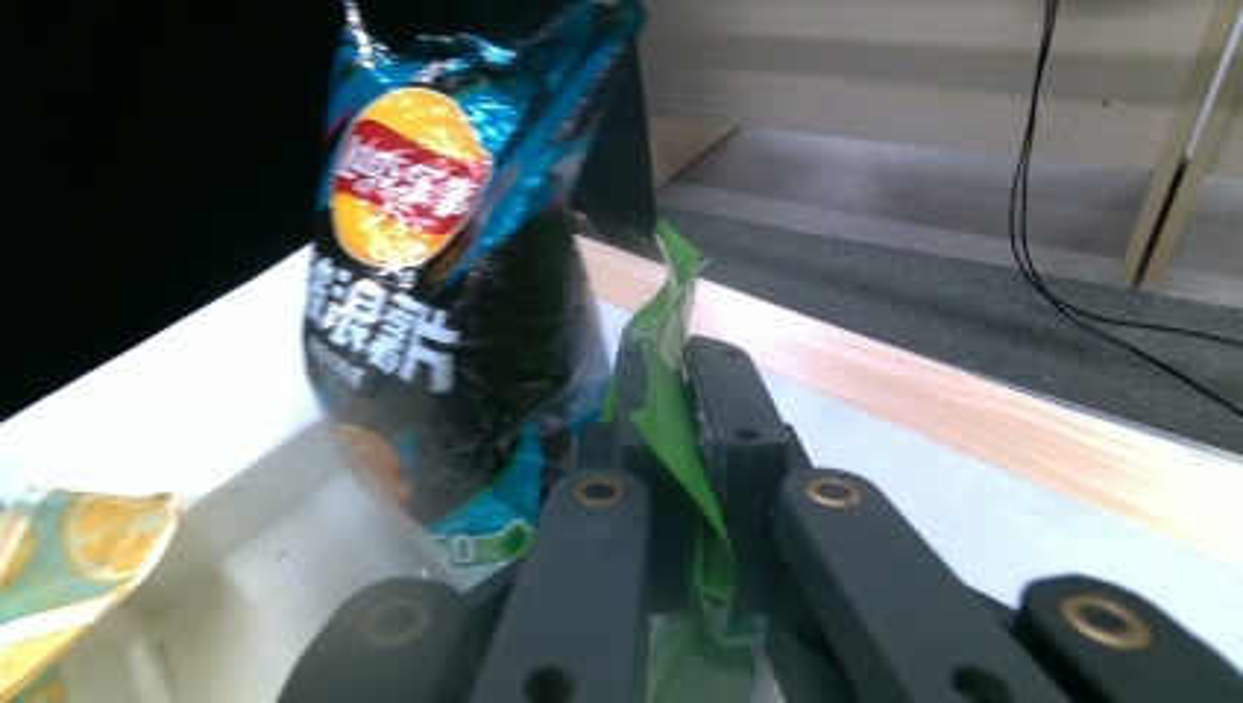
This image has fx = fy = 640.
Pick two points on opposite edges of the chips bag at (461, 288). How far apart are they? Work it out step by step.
True span ≈ 15.5 cm
Edge pixels: (438, 543), (484, 41)
Span in the image = √((484 - 438)² + (543 - 41)²) = 504 px
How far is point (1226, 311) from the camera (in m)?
1.11
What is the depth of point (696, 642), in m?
0.08
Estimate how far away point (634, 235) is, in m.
1.54
